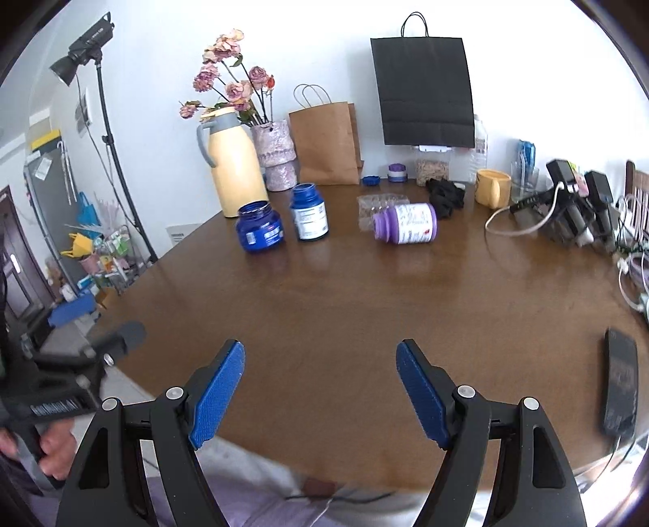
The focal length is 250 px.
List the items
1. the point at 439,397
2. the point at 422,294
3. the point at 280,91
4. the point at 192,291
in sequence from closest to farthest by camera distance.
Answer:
the point at 439,397
the point at 422,294
the point at 192,291
the point at 280,91

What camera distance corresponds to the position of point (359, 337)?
263 millimetres

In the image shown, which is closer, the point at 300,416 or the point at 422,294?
the point at 300,416

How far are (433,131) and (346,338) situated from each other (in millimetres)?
574

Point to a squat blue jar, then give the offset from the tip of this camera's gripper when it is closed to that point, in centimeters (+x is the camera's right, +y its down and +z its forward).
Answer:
[259,226], offset (-10.9, -12.0, 29.2)

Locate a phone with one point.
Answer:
(619,383)

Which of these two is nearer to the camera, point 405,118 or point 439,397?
point 439,397

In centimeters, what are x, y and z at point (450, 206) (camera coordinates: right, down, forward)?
(27.5, -14.4, 46.7)

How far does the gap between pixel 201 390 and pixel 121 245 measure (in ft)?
6.348

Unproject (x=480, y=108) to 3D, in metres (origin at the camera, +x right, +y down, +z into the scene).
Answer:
(0.469, -0.491, 0.503)

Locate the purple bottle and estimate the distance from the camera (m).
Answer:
(405, 224), 0.363 m

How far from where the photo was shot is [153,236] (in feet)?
4.533

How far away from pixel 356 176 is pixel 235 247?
43.3 cm

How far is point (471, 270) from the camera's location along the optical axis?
0.320m

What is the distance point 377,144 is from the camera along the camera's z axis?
696 millimetres

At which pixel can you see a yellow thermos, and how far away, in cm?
(237, 161), 57.6 cm

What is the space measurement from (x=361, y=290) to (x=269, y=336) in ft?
0.433

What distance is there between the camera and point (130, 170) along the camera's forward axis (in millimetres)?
1092

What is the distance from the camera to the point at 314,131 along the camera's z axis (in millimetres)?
681

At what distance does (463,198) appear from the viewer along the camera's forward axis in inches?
21.35

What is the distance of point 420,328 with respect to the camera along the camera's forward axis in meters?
0.258

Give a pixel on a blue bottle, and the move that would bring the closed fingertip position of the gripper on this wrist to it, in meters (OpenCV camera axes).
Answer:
(309, 217), offset (-0.023, -0.136, 0.301)
